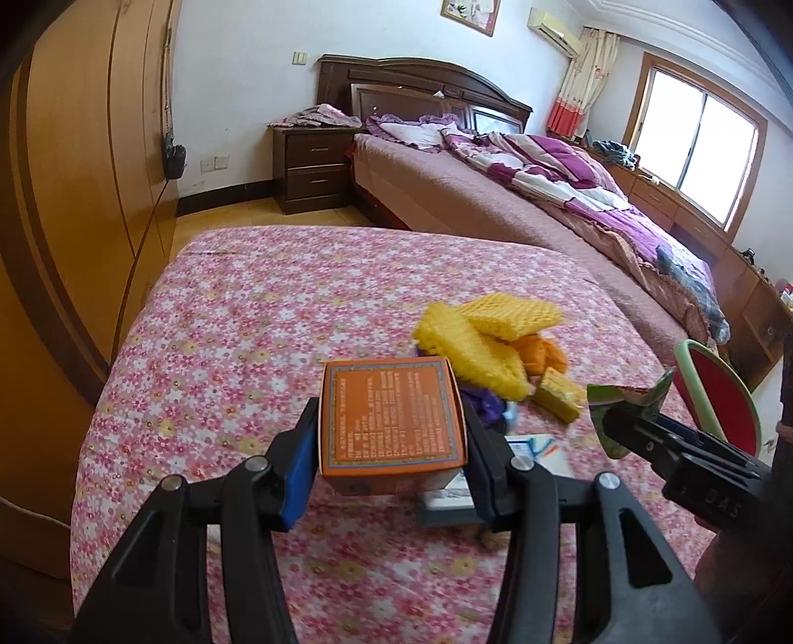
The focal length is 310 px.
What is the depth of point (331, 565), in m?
0.115
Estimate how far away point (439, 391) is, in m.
0.104
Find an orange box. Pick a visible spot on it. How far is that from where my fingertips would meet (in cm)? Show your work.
Where the fingertips would meet: at (392, 406), depth ≈ 13.1 cm
Orange box: at (392, 425), depth ≈ 9.5 cm
Forward = object depth - fingertip depth = 9.5 - 13.1 = -3.6 cm
Right of the fingertips ≈ 0.0 cm
Down from the fingertips ≈ -0.3 cm
Distance = sqrt(forward^2 + right^2 + down^2) = sqrt((-3.6)^2 + 0.0^2 + (-0.3)^2) = 3.6 cm
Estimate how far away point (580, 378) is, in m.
0.235
